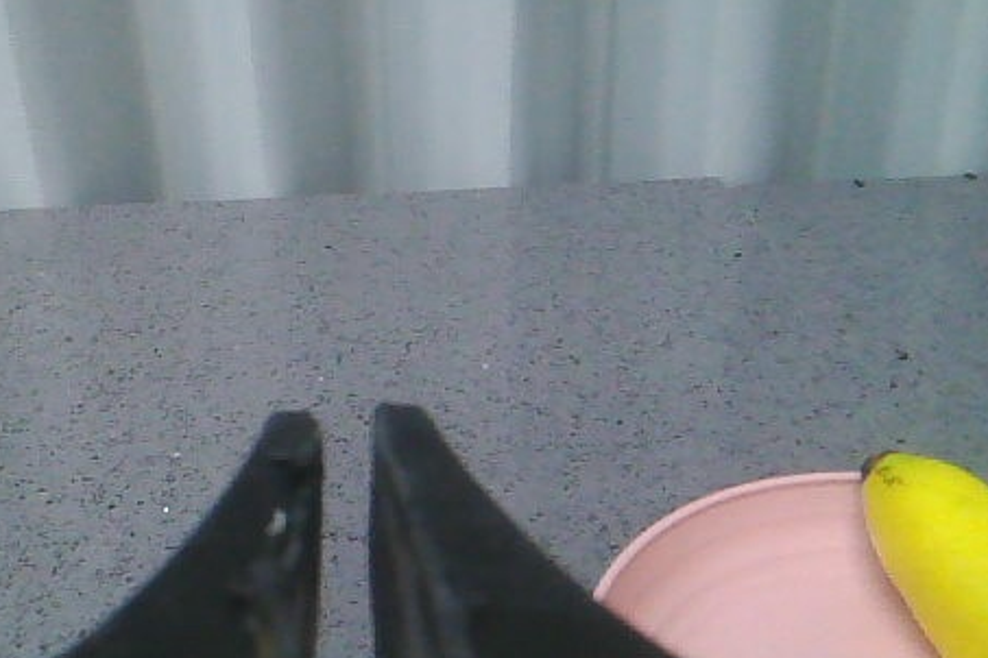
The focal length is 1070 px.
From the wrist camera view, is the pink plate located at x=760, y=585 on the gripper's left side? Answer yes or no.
No
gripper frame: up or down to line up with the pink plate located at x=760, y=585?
down
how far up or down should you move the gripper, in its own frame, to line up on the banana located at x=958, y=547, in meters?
down by 0.114
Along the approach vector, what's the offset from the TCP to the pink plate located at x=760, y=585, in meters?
0.182
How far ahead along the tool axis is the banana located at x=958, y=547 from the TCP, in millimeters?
149
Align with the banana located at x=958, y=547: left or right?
right
